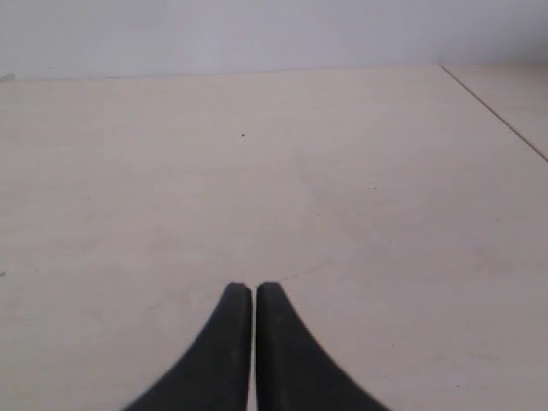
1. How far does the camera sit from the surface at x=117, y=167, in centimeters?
From the viewpoint of this photo, the surface at x=117, y=167 is 47.4 cm away.
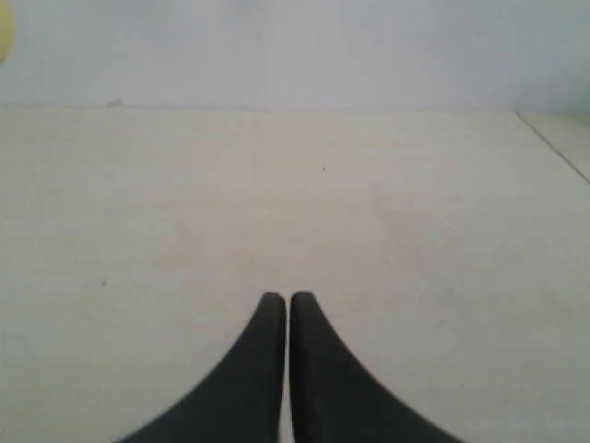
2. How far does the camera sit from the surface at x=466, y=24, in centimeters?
From the viewpoint of this photo, the surface at x=466, y=24 is 60.3 cm away.
